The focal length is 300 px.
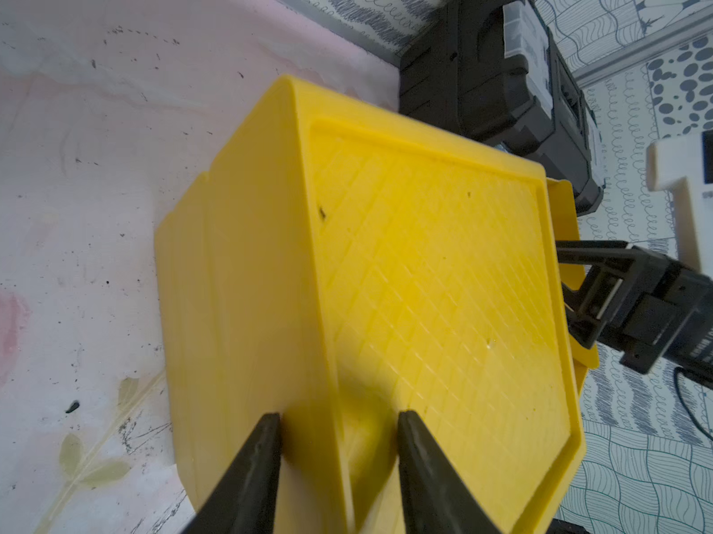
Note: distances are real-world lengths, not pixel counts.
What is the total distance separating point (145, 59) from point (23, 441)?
27.9 cm

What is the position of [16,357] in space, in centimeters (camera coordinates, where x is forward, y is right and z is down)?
(18.0, -21.7, 5.4)

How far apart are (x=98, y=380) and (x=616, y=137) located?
2.832 feet

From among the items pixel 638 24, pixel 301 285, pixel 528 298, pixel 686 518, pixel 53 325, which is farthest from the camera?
pixel 686 518

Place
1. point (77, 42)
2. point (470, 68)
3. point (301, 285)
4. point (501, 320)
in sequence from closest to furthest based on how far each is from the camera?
1. point (301, 285)
2. point (501, 320)
3. point (77, 42)
4. point (470, 68)

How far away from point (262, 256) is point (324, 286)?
27mm

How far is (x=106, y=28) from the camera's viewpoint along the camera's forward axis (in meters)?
0.227

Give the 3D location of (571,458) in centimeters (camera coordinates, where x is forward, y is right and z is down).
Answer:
(18.0, 12.2, 10.3)

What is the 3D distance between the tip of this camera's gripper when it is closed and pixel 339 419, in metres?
0.024

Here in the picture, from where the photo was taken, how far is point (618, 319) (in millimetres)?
226

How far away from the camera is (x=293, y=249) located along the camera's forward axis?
81 millimetres

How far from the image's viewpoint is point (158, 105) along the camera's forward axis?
0.808ft

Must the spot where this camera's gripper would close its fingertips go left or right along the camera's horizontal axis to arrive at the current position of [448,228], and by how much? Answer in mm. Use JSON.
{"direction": "right", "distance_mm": 43}

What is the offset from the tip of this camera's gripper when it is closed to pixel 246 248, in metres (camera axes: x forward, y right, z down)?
(0.005, -0.033, -0.055)

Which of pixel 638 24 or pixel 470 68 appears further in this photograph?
pixel 638 24

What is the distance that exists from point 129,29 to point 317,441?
33.3 cm

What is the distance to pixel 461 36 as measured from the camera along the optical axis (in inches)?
15.26

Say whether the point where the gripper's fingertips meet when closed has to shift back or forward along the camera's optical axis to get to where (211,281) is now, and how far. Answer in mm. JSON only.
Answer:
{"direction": "forward", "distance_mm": 33}

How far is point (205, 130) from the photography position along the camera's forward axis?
0.888ft

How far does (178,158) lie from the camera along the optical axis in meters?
0.253

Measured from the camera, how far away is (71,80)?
0.686 feet

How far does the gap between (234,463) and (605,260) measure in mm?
282

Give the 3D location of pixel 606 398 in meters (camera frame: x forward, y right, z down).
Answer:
(0.651, 0.512, 0.253)

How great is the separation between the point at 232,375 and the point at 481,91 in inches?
15.39

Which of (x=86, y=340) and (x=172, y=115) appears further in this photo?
(x=172, y=115)

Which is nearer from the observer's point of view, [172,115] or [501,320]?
[501,320]

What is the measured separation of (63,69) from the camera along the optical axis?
206mm
